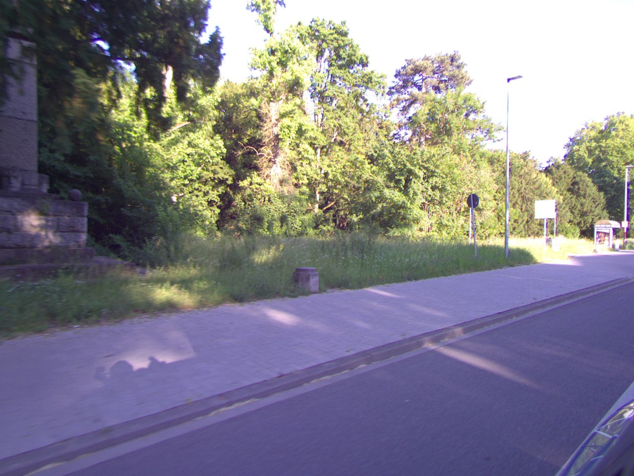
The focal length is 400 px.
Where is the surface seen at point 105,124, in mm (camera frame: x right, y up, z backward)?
(-3039, 1563, -5505)

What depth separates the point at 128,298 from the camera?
637cm

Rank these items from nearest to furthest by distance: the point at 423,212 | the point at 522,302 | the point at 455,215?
the point at 522,302 < the point at 423,212 < the point at 455,215

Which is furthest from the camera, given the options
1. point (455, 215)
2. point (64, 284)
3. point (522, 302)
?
point (455, 215)

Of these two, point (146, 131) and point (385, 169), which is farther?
point (385, 169)

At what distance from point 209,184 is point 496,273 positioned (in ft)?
110

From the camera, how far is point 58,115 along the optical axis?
451 cm

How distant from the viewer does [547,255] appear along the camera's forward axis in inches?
890

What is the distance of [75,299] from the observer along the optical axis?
228 inches

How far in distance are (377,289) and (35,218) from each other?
27.1ft

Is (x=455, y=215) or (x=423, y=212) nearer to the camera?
(x=423, y=212)

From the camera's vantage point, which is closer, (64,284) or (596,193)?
(64,284)

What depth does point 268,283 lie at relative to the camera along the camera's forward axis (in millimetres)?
8465

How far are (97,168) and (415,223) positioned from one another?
25.3 m

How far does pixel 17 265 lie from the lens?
26.5 ft

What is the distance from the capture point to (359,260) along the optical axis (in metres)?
12.1

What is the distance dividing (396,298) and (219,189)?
34.9m

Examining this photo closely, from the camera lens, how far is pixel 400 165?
33334 millimetres

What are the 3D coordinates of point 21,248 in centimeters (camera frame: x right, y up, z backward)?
(-665, -23, -853)

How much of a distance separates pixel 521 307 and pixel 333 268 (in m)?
4.35

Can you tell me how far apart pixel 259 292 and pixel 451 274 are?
802cm

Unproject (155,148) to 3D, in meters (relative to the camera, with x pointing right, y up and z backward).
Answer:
(-5.82, 3.10, -13.92)

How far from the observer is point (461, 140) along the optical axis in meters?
40.3
